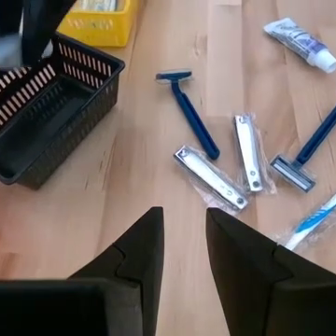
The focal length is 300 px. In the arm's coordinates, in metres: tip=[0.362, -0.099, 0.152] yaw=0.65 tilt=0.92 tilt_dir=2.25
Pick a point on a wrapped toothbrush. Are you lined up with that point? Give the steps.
Wrapped toothbrush: at (333, 202)
Spot straight below the gripper: (179, 299)
Error right in the picture ≈ 0.135 m
Error up in the picture ≈ 0.074 m
Picture right, in the arm's axes = (cos(yaw), sin(yaw)) = (cos(0.65), sin(0.65)) = (0.796, 0.605)
Picture up, in the arm's axes = (-sin(yaw), cos(yaw)) = (-0.605, 0.796)
Move = error right × picture right + error up × picture up = 0.135 × (0.796, 0.605) + 0.074 × (-0.605, 0.796) = (0.063, 0.141) m
New position = tip + move = (0.362, -0.099) + (0.063, 0.141) = (0.425, 0.042) m
Length of the move = √(0.063² + 0.141²) = 0.154 m
Lined up (within 0.02 m)? 0.154 ≥ 0.02, so no
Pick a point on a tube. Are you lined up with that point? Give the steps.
Tube: at (303, 44)
Spot straight below the gripper: (179, 299)
Error right in the picture ≈ 0.148 m
Error up in the picture ≈ 0.258 m
Picture right, in the arm's axes = (cos(yaw), sin(yaw)) = (cos(0.65), sin(0.65)) = (0.796, 0.605)
Picture up, in the arm's axes = (-sin(yaw), cos(yaw)) = (-0.605, 0.796)
Move = error right × picture right + error up × picture up = 0.148 × (0.796, 0.605) + 0.258 × (-0.605, 0.796) = (-0.038, 0.295) m
New position = tip + move = (0.362, -0.099) + (-0.038, 0.295) = (0.324, 0.196) m
Length of the move = √((-0.038)² + 0.295²) = 0.297 m
Lined up (within 0.02 m)? 0.297 ≥ 0.02, so no
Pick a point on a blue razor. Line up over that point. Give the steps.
Blue razor: at (189, 114)
Spot straight below the gripper: (179, 299)
Error right in the picture ≈ 0.017 m
Error up in the picture ≈ 0.176 m
Picture right, in the arm's axes = (cos(yaw), sin(yaw)) = (cos(0.65), sin(0.65)) = (0.796, 0.605)
Picture up, in the arm's axes = (-sin(yaw), cos(yaw)) = (-0.605, 0.796)
Move = error right × picture right + error up × picture up = 0.017 × (0.796, 0.605) + 0.176 × (-0.605, 0.796) = (-0.093, 0.150) m
New position = tip + move = (0.362, -0.099) + (-0.093, 0.150) = (0.269, 0.051) m
Length of the move = √((-0.093)² + 0.150²) = 0.176 m
Lined up before the move (within 0.02 m)? 0.176 ≥ 0.02, so no
